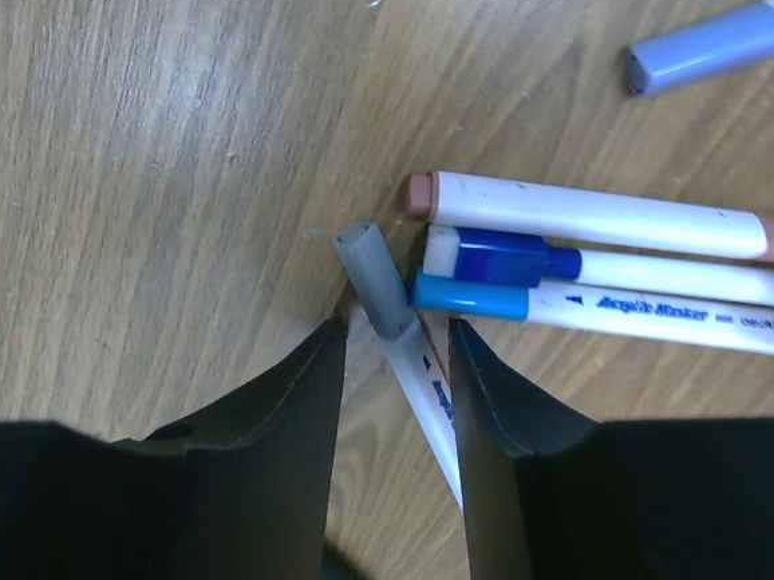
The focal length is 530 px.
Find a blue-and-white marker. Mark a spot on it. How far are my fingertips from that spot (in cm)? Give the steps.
Where the fingertips would meet: pixel (394, 331), depth: about 14.9 cm
Blue-and-white marker: pixel (714, 324), depth: about 14.6 cm
Forward = object depth - fingertip depth = 14.6 - 14.9 = -0.3 cm
Right of the fingertips: about 9.0 cm
Down from the fingertips: about -0.2 cm
Total distance = sqrt(forward^2 + right^2 + down^2) = sqrt((-0.3)^2 + 9.0^2 + (-0.2)^2) = 9.0 cm
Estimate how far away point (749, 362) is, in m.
0.166
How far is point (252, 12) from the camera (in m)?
0.115
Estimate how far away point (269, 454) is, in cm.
7.6
